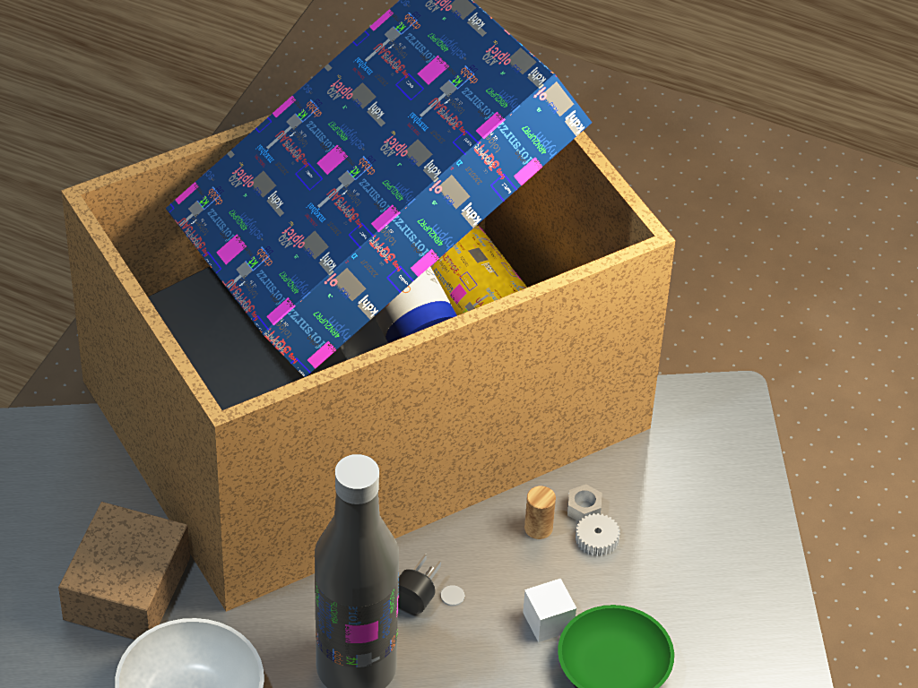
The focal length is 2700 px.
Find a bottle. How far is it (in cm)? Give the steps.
Location: (356, 584)
Edge pixels: (315, 571), (398, 571)
Size in pixels = 398 − 315 = 83 px
Physical size ≈ 5.9 cm
Depth = focal length × physical size / size in pixels = 2700 × 5.9 / 83 = 191.9 cm
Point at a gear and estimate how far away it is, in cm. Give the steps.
Location: (597, 535)
Edge pixels: (575, 534), (619, 534)
Size in pixels = 619 − 575 = 44 px
Physical size ≈ 3.3 cm
Depth = focal length × physical size / size in pixels = 2700 × 3.3 / 44 = 202.5 cm
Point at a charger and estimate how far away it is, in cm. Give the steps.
Location: (416, 588)
Edge pixels: (411, 612), (423, 556)
Size in pixels = √((423 − 411)² + (612 − 556)²) = 57 px
Physical size ≈ 4.5 cm
Depth = focal length × physical size / size in pixels = 2700 × 4.5 / 57 = 213.2 cm
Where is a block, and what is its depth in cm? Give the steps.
Location: (548, 609)
Edge pixels: (537, 586), (561, 633)
Size in pixels = √((561 − 537)² + (633 − 586)²) = 53 px
Physical size ≈ 4.0 cm
Depth = focal length × physical size / size in pixels = 2700 × 4.0 / 53 = 203.8 cm
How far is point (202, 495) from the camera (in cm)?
197.6
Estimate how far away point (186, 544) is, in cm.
205.1
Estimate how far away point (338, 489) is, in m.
1.839
